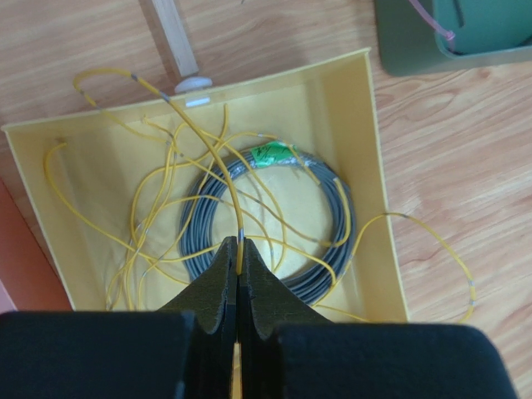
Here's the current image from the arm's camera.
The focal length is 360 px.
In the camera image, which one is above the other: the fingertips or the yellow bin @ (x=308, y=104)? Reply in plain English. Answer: The yellow bin @ (x=308, y=104) appears above the fingertips in the camera image.
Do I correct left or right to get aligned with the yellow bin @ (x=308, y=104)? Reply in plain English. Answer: Compared with the jaws, the yellow bin is off to the right.
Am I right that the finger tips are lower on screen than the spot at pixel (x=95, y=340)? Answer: No.
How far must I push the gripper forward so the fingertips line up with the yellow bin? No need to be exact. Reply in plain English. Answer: In the pointing direction, the distance still to close between the jaws and the yellow bin is 5 in.
